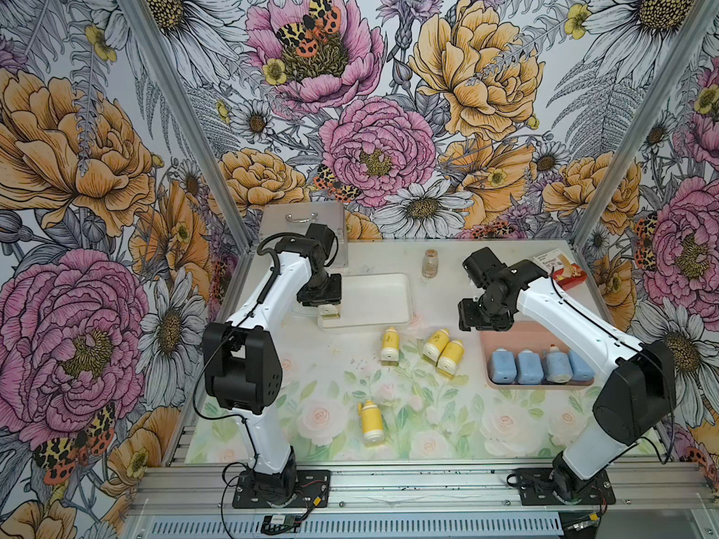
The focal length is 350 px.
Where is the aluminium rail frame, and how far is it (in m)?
(699, 485), 0.783 m
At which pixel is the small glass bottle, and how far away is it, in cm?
(430, 266), 112.7 cm
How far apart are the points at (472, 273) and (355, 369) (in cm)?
43.6
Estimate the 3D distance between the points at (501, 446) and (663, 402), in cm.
41.9
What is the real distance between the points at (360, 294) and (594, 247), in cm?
81.0
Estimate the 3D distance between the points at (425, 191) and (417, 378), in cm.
57.9
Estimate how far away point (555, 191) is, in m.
1.126
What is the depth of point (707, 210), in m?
0.755
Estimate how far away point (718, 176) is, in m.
0.728
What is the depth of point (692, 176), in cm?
79.3
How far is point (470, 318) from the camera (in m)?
0.753
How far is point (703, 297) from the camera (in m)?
0.768
